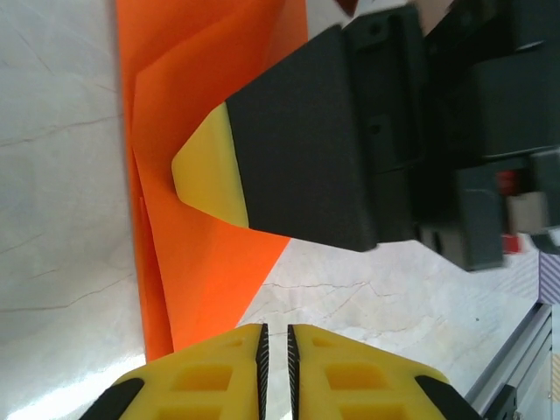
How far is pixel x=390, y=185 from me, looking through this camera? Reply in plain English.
From the viewpoint of this photo, pixel x=390, y=185 is 0.093 meters away.

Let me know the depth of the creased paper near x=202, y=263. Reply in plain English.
Looking through the camera, the creased paper near x=202, y=263 is about 0.137 meters away.

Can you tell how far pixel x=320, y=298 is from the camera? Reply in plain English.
Looking through the camera, pixel x=320, y=298 is about 0.184 meters away.

